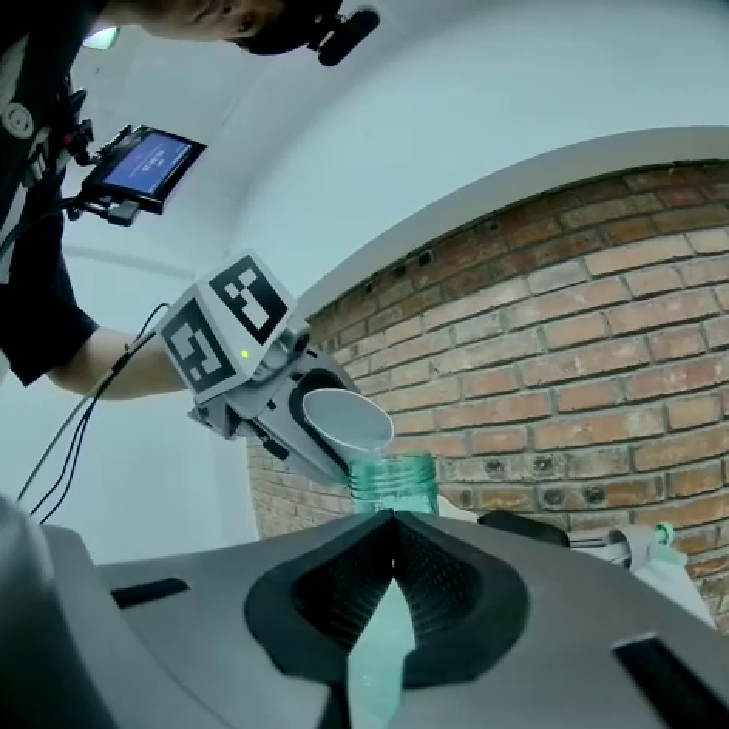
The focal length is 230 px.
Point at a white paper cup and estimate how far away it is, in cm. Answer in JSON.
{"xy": [359, 430], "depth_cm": 21.5}
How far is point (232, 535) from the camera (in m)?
1.03
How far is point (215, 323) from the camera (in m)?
0.11
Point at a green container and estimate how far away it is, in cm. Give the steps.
Pixel: (396, 481)
Endpoints: (349, 483), (436, 483)
Size in pixels = 436 - 349 = 87 px
Actual size ~ 6.1 cm
Depth = focal length * actual size / size in pixels = 230 * 6.1 / 87 = 16.1 cm
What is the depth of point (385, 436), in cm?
21.2
